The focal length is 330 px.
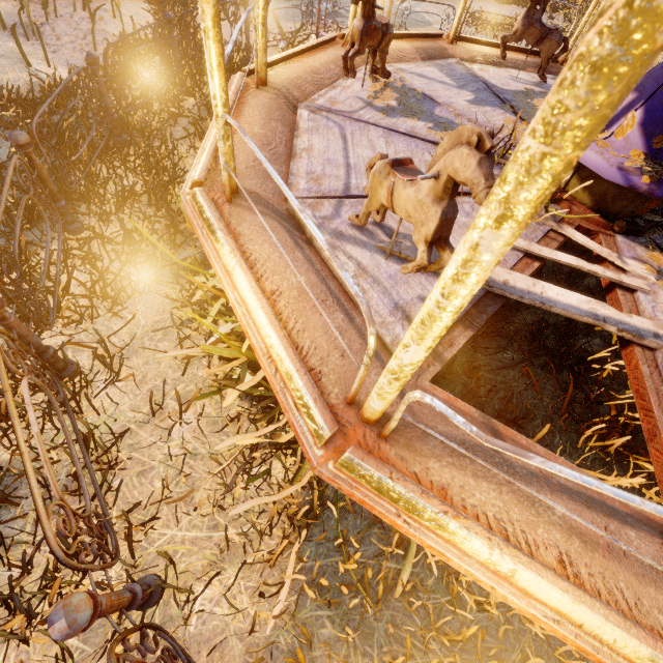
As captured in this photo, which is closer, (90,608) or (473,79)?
(90,608)

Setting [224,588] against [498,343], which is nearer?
[224,588]

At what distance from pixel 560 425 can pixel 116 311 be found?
4.83m

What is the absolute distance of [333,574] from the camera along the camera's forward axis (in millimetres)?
2518

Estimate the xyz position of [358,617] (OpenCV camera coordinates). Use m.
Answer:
(0.19, 2.01, 2.33)

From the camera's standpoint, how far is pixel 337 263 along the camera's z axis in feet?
4.13

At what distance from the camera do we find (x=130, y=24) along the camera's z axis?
7.66 metres

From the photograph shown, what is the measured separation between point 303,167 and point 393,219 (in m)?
0.95

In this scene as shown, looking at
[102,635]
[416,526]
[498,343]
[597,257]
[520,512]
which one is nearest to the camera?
[416,526]

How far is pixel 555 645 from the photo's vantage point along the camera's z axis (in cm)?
217

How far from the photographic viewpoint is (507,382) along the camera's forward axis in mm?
3461

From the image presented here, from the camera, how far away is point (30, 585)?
7.23 feet

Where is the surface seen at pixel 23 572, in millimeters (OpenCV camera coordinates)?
(-2017, 1577, 2170)

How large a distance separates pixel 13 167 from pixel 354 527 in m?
4.31

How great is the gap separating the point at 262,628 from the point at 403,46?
22.8 ft

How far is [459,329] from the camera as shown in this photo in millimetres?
2217

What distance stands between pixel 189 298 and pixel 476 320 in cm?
303

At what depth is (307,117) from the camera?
340cm

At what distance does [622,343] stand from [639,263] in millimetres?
938

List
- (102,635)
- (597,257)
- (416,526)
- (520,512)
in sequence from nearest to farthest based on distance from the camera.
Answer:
(416,526)
(520,512)
(102,635)
(597,257)

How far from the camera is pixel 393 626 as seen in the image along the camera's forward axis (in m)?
2.23

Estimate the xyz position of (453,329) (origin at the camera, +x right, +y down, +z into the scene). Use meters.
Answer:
(0.81, -0.01, 2.21)

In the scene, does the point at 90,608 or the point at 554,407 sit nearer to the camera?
the point at 90,608
